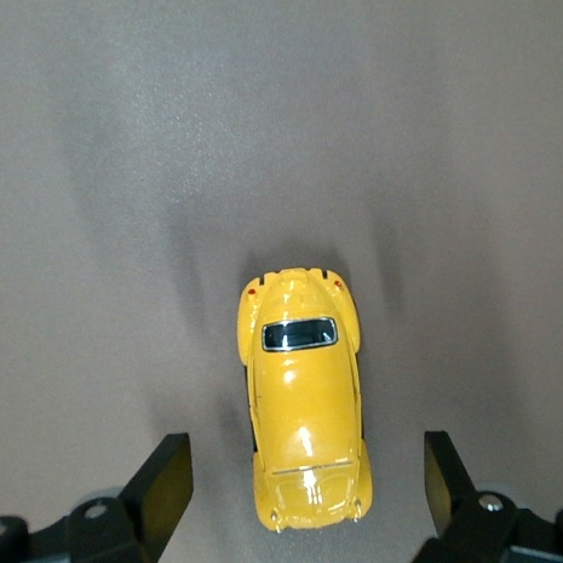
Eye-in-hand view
Which one, up or down in the camera frame, makes the tool point straight at the car located at (297, 317)? Format: JSON
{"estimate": "up"}

how far is the car located at (297, 317) off the gripper centerline, left or right in cm? Format: JSON Count right as positive.
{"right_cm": -0.5}

What is the projected distance from the fingertips to the car located at (297, 317) along the approach direction in cm? Format: JSON
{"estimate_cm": 1.7}

